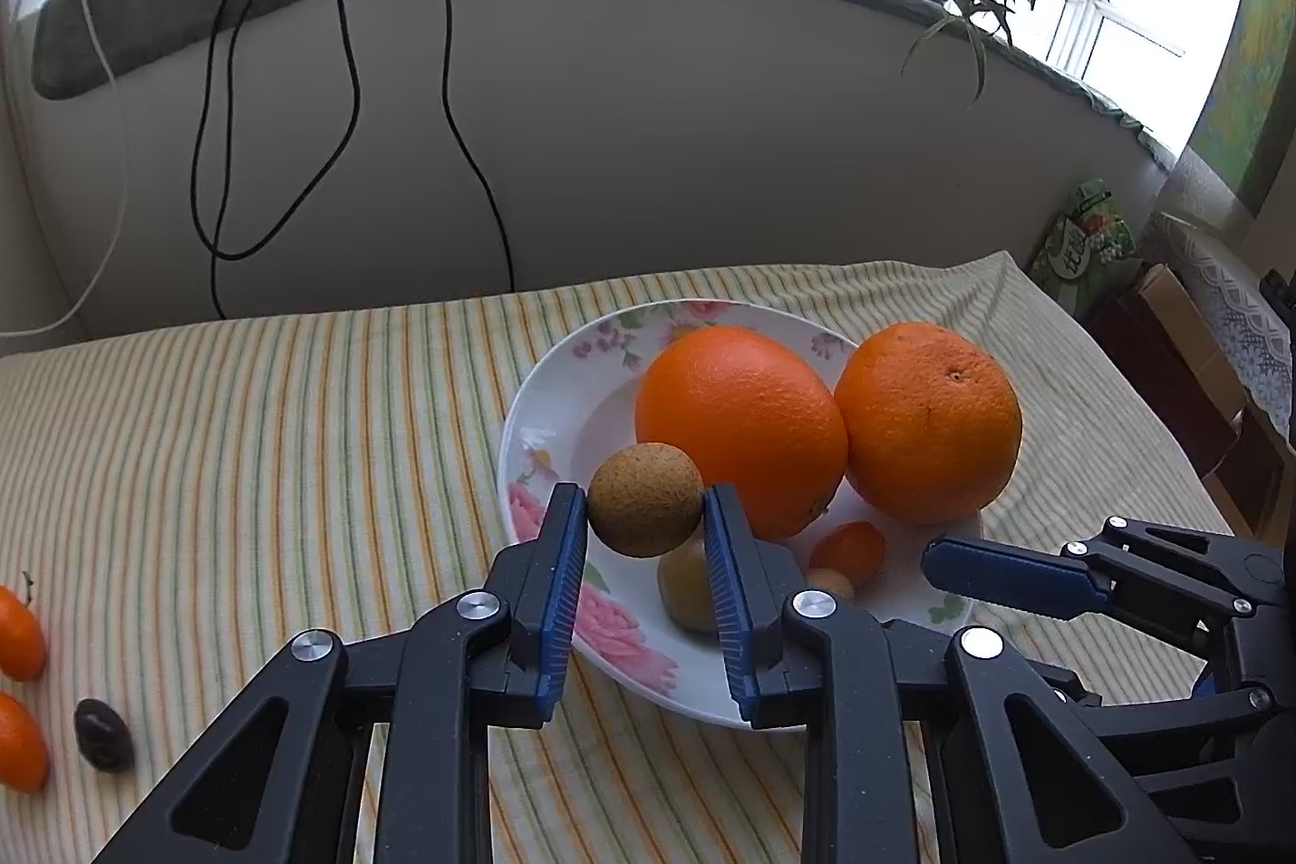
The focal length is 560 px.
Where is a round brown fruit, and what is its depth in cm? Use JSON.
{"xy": [645, 498], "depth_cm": 11.3}
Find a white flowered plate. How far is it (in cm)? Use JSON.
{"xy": [557, 425], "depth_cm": 19.4}
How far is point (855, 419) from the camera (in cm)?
17.3
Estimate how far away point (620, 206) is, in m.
0.44
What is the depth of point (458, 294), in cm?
44.0
